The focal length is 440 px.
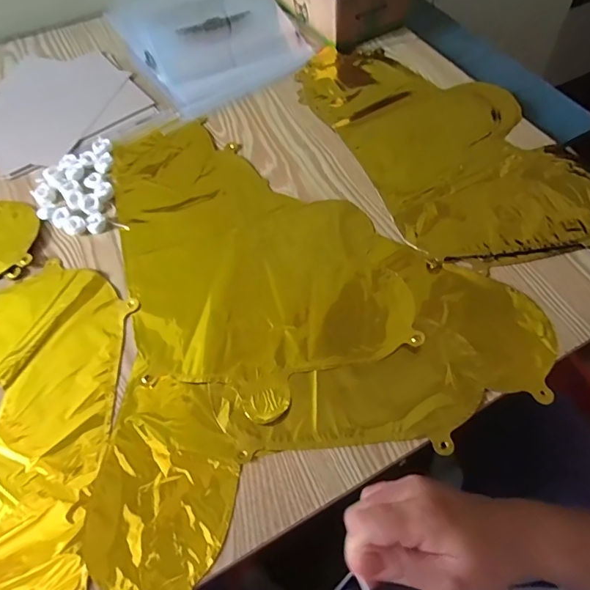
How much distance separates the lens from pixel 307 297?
41.5 centimetres

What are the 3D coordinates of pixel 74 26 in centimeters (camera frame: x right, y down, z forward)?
(-33.9, -41.5, 73.3)

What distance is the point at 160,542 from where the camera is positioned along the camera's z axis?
310mm

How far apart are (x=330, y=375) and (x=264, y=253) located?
149 mm

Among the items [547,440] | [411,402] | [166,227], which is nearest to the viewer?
[411,402]

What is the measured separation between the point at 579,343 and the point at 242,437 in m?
0.295

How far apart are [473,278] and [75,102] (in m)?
0.566

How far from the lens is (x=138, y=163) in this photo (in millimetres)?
542

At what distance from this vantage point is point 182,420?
361 mm

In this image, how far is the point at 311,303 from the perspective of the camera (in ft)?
1.347

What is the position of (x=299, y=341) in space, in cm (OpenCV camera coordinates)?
(0.5, 4.2, 38.7)

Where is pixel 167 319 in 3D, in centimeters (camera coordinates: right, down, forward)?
(-11.7, 2.4, 41.7)

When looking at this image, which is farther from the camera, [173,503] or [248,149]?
[248,149]

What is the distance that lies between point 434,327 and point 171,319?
0.241m

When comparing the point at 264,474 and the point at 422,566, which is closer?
the point at 422,566

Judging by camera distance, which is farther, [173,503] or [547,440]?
[547,440]

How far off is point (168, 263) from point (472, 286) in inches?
11.71

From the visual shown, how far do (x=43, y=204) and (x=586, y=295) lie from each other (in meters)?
0.567

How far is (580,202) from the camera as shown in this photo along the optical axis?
43.4 cm

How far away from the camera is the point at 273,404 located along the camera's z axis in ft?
1.172

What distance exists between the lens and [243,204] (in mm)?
486

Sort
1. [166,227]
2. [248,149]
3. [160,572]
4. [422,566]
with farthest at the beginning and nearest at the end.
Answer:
[248,149]
[166,227]
[160,572]
[422,566]

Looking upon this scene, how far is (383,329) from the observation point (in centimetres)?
38.5
